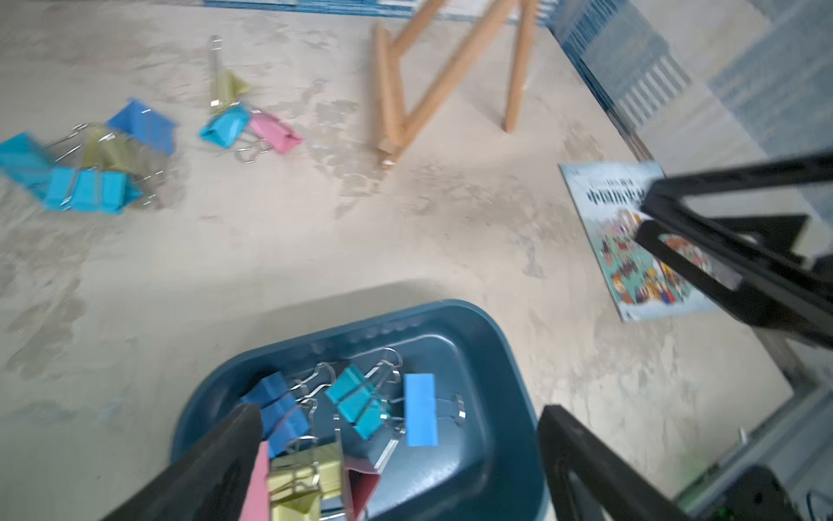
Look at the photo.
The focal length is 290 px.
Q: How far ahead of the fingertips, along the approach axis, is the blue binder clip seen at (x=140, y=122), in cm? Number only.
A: 21.7
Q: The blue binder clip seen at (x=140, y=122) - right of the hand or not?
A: no
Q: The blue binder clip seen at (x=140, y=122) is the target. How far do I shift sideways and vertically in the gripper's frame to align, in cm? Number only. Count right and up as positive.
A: (-23.3, 6.8)
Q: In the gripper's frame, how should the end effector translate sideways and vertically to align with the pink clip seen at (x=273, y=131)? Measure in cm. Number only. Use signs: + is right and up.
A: (-14.2, 5.4)
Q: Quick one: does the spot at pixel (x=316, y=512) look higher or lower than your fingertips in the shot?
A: lower
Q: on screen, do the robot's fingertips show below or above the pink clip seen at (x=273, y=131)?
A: below
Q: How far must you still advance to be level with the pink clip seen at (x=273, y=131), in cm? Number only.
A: 28.0
